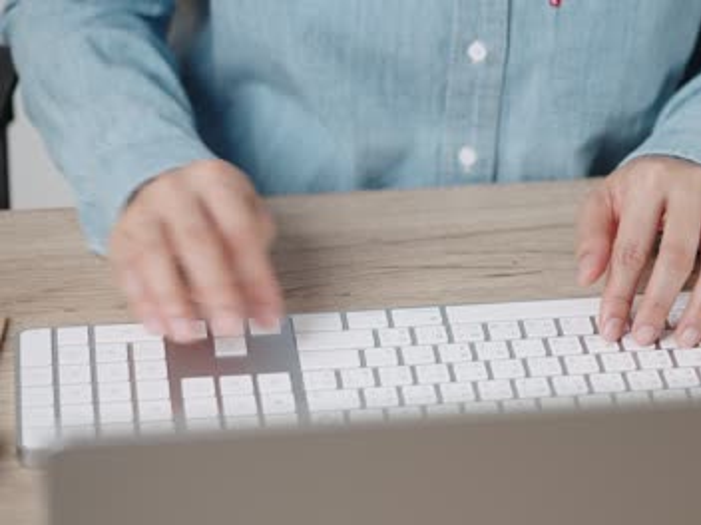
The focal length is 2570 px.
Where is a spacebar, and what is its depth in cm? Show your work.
Location: (522, 311)
Endpoints: (447, 315), (598, 305)
Size in the image = √((598 − 447)² + (315 − 305)²) = 151 px
Real size ≈ 8.1 cm
Distance = focal length × real size / size in the image = 2570 × 8.1 / 151 = 137.9 cm
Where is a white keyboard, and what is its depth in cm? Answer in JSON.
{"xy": [405, 370], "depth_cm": 130.4}
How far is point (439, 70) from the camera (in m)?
1.556
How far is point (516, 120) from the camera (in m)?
1.586
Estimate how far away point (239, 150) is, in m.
1.632
